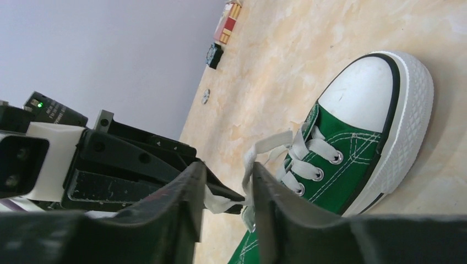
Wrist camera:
After a quarter turn to the right, which edge would the white toe cap at column 357, row 94 be closer to, the bottom or top? Bottom
Hit the shoe sideways toward the nearest side edge of the frame. Which way is that, right or left? Right
